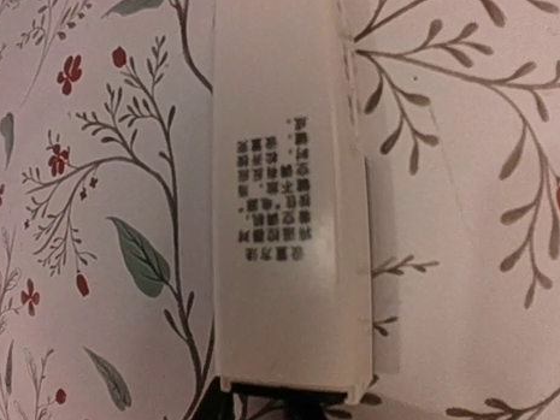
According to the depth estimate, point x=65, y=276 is 13.5 centimeters from the camera.
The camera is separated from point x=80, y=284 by 13.2 centimeters.
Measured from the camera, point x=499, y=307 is 8.2 centimeters away.
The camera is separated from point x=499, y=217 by 8.4 centimeters.
